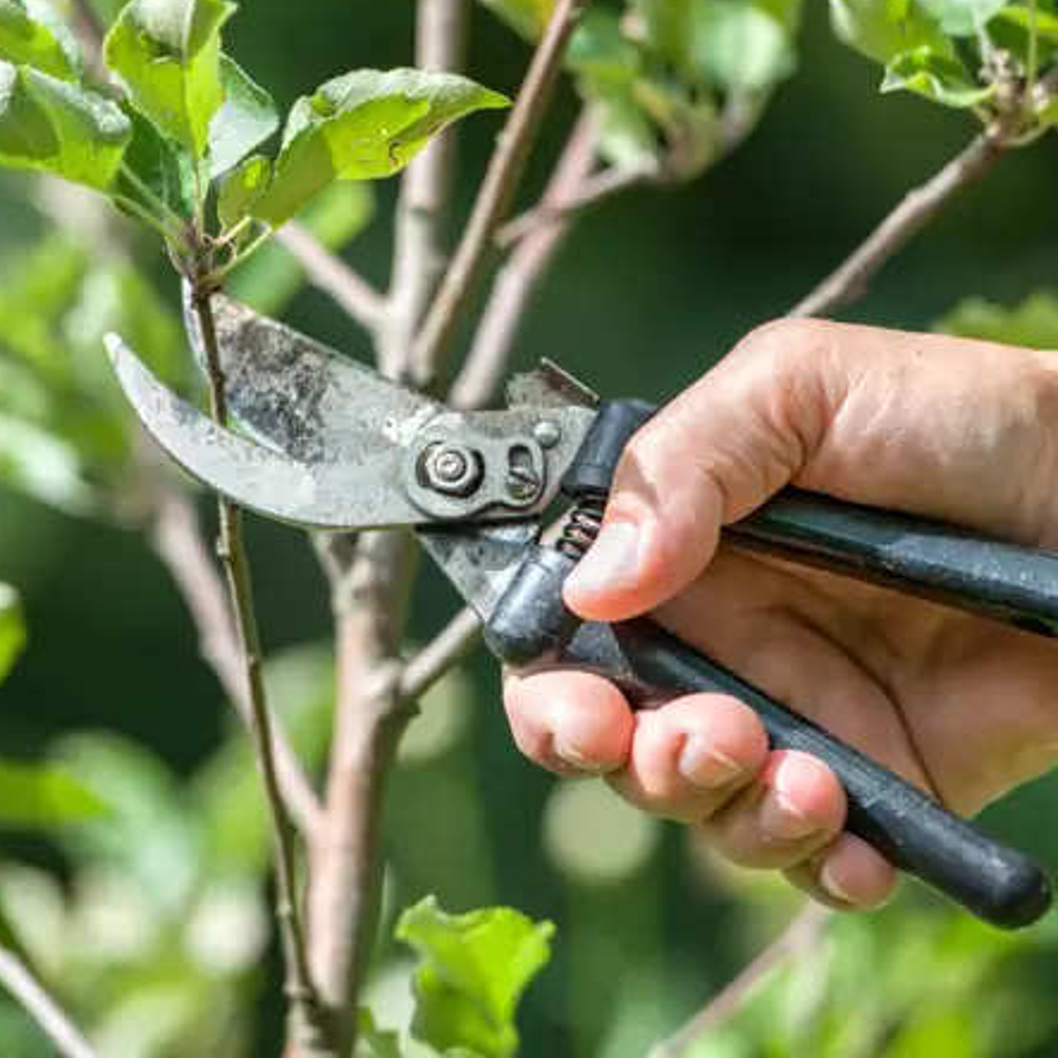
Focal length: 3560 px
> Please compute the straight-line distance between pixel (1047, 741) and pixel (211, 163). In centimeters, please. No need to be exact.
Approximately 25 cm
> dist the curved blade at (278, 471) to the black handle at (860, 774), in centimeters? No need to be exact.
Approximately 12 cm
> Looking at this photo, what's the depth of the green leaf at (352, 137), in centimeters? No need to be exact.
Approximately 60 cm
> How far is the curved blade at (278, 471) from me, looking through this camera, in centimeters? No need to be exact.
Approximately 67 cm
